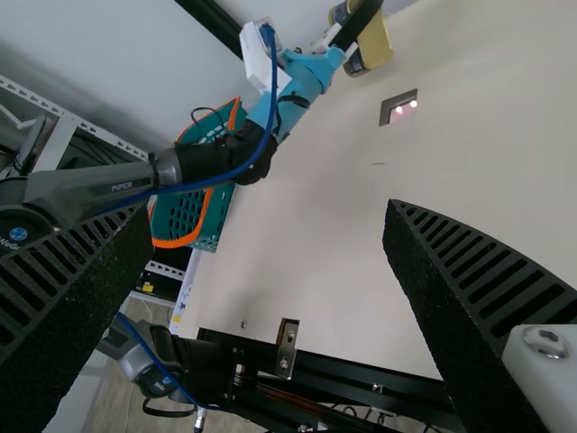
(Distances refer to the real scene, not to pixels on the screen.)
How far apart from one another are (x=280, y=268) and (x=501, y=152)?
0.359m

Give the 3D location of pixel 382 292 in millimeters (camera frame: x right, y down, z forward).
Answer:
(118, 97, 447)

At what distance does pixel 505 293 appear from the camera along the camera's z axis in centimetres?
7.1

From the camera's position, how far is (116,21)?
2.864 feet

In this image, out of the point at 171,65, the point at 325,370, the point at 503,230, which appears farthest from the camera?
the point at 171,65

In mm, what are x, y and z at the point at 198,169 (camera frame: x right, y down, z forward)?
(-105, -55, 411)

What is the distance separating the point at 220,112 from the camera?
3.049ft

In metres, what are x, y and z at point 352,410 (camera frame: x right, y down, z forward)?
(0.079, 0.242, 0.437)

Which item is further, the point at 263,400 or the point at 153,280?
the point at 153,280

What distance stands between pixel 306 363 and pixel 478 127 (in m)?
0.383

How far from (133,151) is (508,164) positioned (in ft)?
4.027

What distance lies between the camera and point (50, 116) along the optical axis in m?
1.155

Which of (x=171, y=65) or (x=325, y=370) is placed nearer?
(x=325, y=370)

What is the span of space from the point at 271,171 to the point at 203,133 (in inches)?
14.93

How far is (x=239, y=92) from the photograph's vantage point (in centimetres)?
103.9

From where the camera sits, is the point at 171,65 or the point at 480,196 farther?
the point at 171,65

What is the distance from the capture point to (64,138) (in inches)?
45.31

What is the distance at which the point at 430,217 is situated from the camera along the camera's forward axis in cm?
9.9

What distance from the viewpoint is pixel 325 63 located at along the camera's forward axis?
1.493 ft

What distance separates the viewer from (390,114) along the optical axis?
55.4 centimetres

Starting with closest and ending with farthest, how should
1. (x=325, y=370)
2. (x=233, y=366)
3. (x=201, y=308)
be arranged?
(x=325, y=370)
(x=233, y=366)
(x=201, y=308)

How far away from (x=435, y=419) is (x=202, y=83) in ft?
3.245

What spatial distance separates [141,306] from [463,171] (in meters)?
2.484
